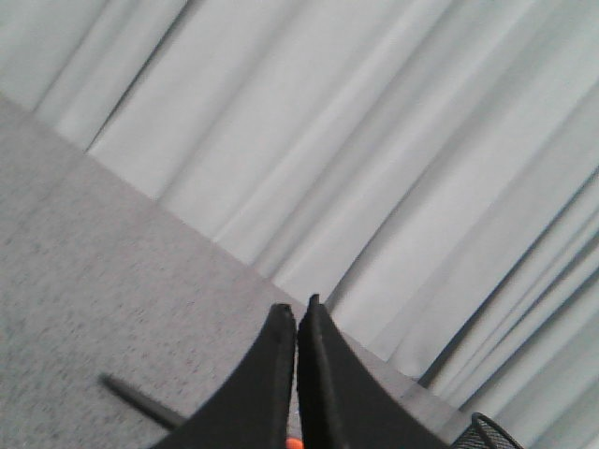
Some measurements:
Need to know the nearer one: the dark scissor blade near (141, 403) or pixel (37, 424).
The closer one is pixel (37, 424).

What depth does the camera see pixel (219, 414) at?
I'd say 0.068 m.

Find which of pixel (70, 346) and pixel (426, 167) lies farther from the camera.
Probably pixel (426, 167).

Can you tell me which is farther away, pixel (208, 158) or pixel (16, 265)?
Pixel (208, 158) is deeper.

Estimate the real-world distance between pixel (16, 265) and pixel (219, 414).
I get 0.312 m.

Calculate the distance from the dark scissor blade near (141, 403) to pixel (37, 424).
They're about 0.067 m apart.

